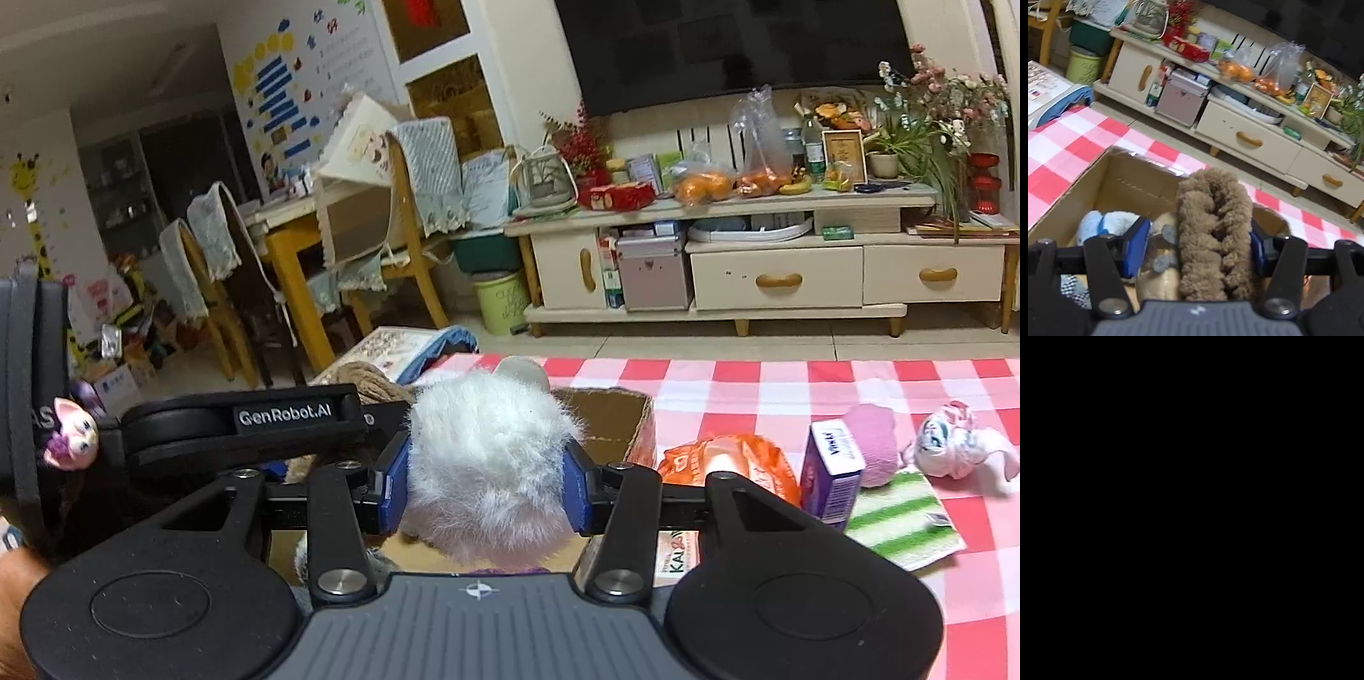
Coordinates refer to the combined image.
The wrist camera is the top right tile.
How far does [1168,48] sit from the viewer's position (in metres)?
1.306

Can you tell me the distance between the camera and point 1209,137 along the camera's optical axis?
141.8cm

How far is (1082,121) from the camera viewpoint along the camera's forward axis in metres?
0.476

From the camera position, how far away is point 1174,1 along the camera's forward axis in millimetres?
1371

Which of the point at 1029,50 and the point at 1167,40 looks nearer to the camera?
the point at 1167,40

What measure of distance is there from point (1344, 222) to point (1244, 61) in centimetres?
107.5

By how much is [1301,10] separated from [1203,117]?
2.630ft

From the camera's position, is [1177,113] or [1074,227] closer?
[1074,227]

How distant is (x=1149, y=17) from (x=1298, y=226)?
132.5 centimetres

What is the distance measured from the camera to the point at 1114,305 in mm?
61

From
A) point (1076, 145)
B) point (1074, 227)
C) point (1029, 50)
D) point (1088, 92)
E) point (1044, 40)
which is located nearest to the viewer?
point (1074, 227)

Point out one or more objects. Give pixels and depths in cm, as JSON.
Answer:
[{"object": "brown curly plush", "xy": [1215, 232], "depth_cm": 11.9}, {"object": "open cardboard box", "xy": [1122, 179], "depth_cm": 29.2}]

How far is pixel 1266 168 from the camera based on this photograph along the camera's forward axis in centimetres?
143.1

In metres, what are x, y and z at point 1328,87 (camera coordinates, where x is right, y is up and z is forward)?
(0.751, 0.449, 1.425)

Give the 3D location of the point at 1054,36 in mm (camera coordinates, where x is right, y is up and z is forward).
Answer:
(-889, 812, 1464)

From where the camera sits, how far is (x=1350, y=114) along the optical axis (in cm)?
139.0

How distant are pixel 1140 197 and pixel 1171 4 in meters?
1.416

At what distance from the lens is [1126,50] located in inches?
52.05
